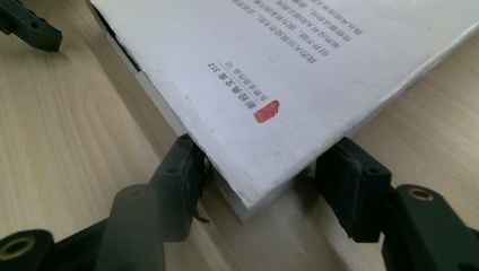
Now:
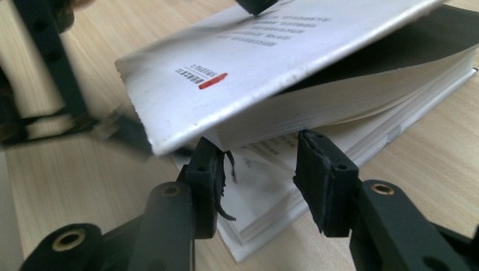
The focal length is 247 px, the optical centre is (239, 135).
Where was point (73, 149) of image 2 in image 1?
[22, 71]
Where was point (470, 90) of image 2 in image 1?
out of view
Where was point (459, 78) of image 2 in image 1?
out of view
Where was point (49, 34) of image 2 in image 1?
moved
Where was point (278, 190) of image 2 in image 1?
hidden
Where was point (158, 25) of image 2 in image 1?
out of view
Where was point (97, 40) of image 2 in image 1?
out of view
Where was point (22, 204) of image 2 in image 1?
out of view
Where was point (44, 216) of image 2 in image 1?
out of view
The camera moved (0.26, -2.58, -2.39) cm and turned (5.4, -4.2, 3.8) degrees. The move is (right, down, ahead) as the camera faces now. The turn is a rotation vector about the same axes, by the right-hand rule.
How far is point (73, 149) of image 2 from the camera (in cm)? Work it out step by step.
In image 1: (22, 71)
Lens distortion: small
Corrected for the turn = (22, 71) rotated by (-5.4, 4.2, -3.8) degrees = (53, 111)
Parallax in y = 111 - 149 = -38 px
Pixels from centre = 111 - 135 = -24 px
Depth = (focal length * move down - pixels from centre * move ahead) / parallax = (247 * (-2.58) - (-24) * (-2.39)) / (-38) = (-637.26 - 57.36) / (-38) = -694.62 / (-38) = 18.3 cm
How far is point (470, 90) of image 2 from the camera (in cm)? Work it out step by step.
In image 1: out of view, so can't triangulate
Depth ≈ 17.3 cm
